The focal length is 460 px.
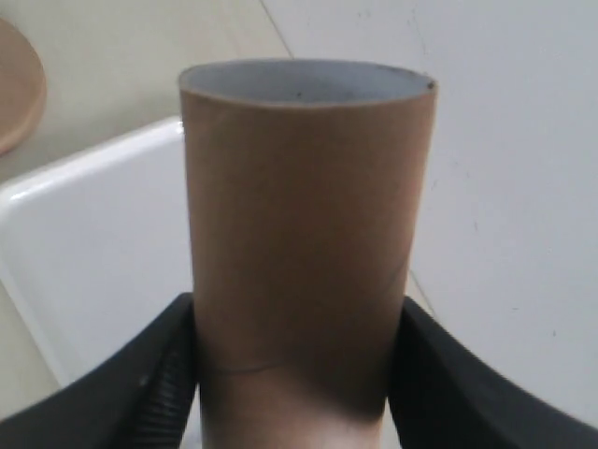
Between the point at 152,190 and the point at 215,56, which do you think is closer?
the point at 152,190

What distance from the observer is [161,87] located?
0.432 m

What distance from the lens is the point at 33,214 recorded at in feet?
1.170

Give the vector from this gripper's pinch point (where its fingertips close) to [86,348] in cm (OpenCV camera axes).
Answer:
(-15.7, 7.5, 22.7)

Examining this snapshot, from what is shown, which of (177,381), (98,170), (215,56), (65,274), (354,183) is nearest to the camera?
(354,183)

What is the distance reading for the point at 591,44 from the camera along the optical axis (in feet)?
0.893

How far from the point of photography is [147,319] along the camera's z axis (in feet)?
1.215

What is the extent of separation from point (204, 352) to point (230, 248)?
0.108ft

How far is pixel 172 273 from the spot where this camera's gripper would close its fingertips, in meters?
0.289

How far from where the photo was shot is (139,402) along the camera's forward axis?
0.233 ft

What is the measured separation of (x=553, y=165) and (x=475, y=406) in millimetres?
305

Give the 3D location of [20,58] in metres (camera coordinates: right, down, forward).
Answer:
(-0.226, -0.120, 0.378)

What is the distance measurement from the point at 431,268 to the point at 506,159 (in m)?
0.181

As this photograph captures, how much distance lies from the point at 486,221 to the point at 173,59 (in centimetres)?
32.7

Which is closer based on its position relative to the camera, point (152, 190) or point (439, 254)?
point (152, 190)

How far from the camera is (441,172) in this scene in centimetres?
42.1

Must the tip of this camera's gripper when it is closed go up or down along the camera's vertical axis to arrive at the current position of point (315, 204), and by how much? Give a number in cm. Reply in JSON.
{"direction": "up", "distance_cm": 3.2}

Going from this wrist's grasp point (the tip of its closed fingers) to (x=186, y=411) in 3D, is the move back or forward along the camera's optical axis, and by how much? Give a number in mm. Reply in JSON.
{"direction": "back", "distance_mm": 19}

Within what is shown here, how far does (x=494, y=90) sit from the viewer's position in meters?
0.339

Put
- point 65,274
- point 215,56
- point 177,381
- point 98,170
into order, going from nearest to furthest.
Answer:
point 177,381, point 65,274, point 98,170, point 215,56

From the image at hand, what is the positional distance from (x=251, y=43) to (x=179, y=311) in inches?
17.07

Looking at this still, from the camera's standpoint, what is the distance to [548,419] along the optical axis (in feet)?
0.222

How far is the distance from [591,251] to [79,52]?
44.3cm

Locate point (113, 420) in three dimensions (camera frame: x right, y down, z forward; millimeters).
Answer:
(-25, 30, 64)

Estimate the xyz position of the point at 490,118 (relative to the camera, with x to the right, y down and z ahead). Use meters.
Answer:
(0.147, -0.067, 0.354)

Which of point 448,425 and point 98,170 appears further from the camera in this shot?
point 98,170

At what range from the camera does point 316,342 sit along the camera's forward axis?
8.3cm
